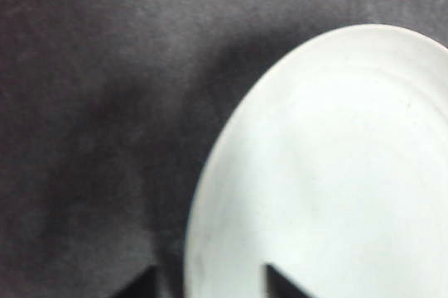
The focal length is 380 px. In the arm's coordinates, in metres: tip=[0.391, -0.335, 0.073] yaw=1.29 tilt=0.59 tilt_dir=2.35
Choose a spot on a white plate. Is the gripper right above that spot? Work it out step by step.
White plate: pixel (338, 193)
Spot straight below the gripper: (196, 270)
Error right in the image: about 0.075 m
Error up in the image: about 0.034 m
Image right, in the arm's axes = (cos(yaw), sin(yaw)) = (cos(1.29), sin(1.29)) = (0.277, 0.961)
Image up, in the arm's axes = (-sin(yaw), cos(yaw)) = (-0.961, 0.277)
Move = error right * image right + error up * image up = 0.075 * (0.277, 0.961) + 0.034 * (-0.961, 0.277) = (-0.012, 0.081) m
Target = tip + move = (0.391, -0.335) + (-0.012, 0.081) = (0.379, -0.254) m
Length of the move = sqrt((-0.012)^2 + 0.081^2) = 0.082 m
Lined up (within 0.02 m)? 0.082 >= 0.02, so no
